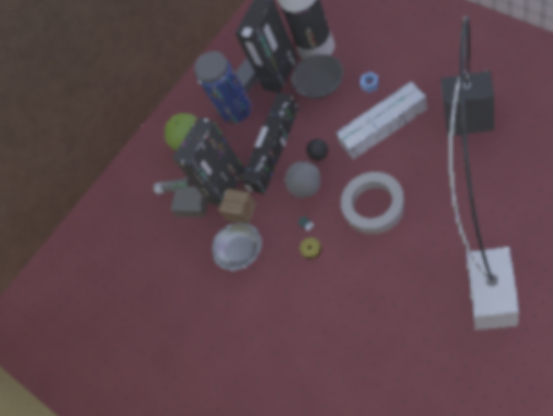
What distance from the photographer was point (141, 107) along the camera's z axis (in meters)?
1.73

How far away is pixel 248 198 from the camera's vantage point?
1.29 m

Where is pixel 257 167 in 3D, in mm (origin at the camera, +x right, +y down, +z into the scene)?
(-35, -75, 1312)

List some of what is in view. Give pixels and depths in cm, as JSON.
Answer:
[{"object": "ball", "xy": [303, 180], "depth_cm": 125.2}, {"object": "box", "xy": [266, 44], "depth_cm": 133.5}, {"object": "bowl", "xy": [317, 76], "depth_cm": 142.1}]

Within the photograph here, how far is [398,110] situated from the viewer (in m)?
1.28

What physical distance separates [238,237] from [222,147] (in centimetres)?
16.9

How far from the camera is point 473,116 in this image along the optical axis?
1.21 m

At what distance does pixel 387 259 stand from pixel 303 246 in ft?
0.51

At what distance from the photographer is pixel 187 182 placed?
1375mm

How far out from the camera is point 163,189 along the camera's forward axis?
1.39 meters

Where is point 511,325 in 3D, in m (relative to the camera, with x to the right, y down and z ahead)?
(0.383, 0.190, 1.077)

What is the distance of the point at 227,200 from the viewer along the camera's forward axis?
1.30m

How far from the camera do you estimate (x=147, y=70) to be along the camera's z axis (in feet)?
5.55
